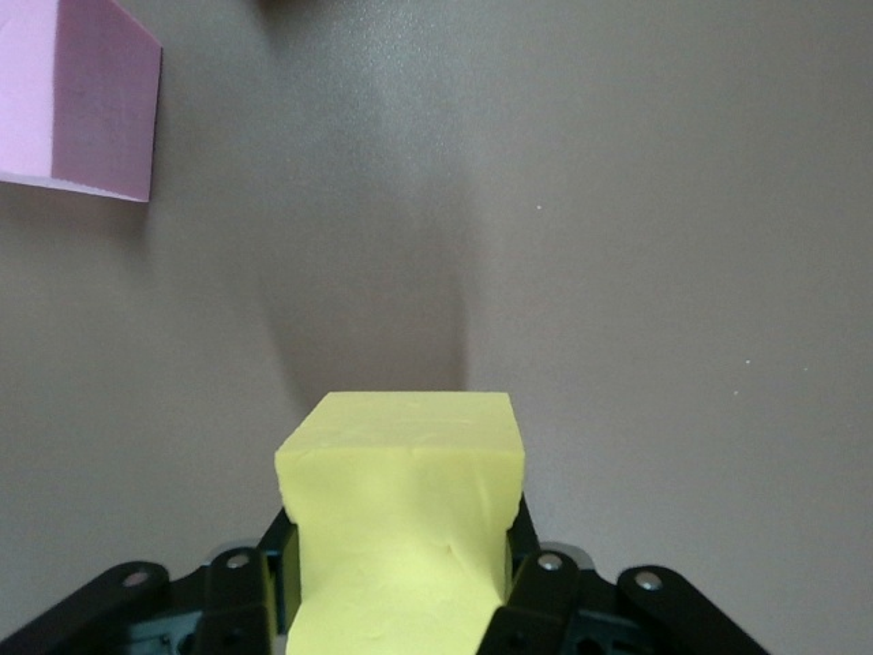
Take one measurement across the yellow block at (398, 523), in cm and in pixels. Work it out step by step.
True span ≈ 5.5 cm
Endpoints: (298, 523), (510, 523)
Span in the image = 510 - 298 = 212 px
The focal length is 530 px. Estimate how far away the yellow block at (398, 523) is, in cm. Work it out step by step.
Depth = focal length * true span / span in the image = 530 * 5.5 / 212 = 13.8 cm
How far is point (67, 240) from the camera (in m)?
0.211
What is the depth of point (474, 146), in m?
0.217
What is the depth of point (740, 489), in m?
0.247
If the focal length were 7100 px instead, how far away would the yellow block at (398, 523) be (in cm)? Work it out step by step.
Depth = focal length * true span / span in the image = 7100 * 5.5 / 212 = 184.2 cm
